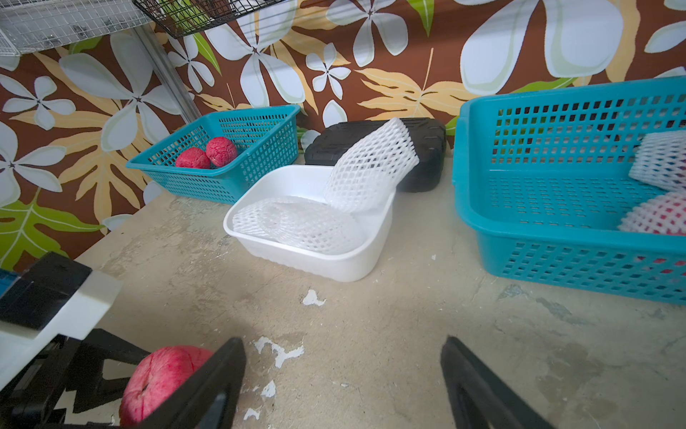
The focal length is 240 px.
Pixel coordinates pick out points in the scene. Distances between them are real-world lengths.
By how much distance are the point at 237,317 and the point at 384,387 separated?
7.83 inches

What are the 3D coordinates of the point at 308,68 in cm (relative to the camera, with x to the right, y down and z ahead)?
(-6.9, -28.4, 50.7)

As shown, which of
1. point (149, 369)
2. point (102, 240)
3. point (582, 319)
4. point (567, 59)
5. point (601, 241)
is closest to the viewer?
point (601, 241)

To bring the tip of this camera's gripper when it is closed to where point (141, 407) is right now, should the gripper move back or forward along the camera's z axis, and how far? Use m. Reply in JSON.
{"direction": "forward", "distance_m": 0.081}

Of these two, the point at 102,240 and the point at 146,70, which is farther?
the point at 146,70

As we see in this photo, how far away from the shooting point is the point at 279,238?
303 mm

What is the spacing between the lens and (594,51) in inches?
12.73

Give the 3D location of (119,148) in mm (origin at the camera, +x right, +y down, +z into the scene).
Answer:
(-556, -151, 603)

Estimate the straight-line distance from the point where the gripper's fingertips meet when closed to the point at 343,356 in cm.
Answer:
17.9

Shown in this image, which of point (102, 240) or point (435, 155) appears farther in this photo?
point (102, 240)

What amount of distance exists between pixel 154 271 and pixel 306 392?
1.150ft

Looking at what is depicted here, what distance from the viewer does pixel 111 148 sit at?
1.933 feet

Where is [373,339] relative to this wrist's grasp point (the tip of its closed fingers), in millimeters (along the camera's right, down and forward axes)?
(34, 74, 160)

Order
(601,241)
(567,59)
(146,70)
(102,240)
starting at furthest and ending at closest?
(146,70)
(102,240)
(567,59)
(601,241)

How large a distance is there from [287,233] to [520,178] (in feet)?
1.168

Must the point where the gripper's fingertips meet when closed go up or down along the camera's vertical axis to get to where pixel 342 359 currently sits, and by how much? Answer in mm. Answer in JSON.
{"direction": "down", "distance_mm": 90}

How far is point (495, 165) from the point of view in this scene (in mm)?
387

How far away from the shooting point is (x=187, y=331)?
1.039 ft

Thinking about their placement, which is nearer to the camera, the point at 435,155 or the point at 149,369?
the point at 149,369

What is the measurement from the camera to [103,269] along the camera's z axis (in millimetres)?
458

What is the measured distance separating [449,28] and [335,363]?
461mm

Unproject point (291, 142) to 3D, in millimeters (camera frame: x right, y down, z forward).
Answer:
(-113, -151, 550)

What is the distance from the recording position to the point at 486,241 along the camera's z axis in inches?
9.13

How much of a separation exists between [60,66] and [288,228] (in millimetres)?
637

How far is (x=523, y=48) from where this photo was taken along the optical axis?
1.152 feet

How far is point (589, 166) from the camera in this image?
1.117 ft

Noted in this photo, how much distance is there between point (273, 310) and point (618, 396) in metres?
0.326
